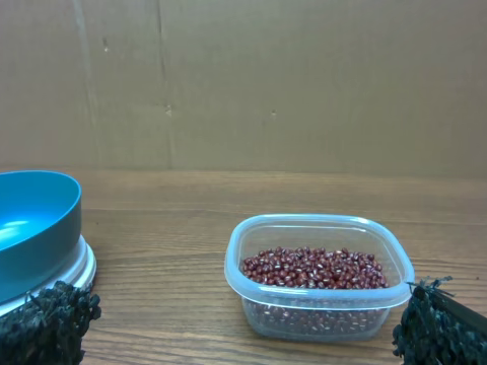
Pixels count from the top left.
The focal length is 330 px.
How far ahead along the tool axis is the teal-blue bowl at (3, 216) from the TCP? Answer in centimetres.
around 24.7 centimetres

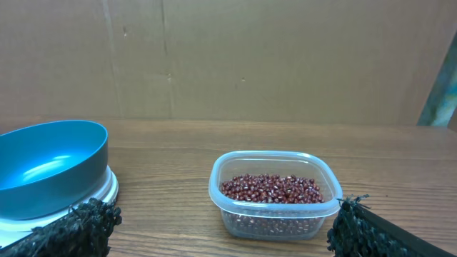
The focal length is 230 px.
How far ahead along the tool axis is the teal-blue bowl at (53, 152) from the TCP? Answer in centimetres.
around 24.7 centimetres

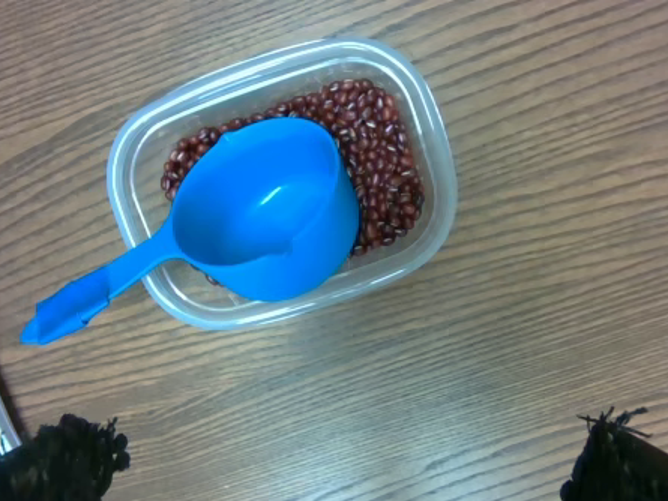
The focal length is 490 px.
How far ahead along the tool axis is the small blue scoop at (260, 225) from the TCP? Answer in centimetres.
around 18.0 centimetres

